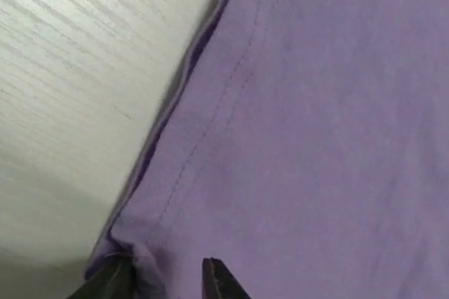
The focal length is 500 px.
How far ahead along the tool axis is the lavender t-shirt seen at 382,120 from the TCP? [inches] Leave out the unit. 3.0
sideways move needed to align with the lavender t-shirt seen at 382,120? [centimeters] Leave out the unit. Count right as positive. 8.6
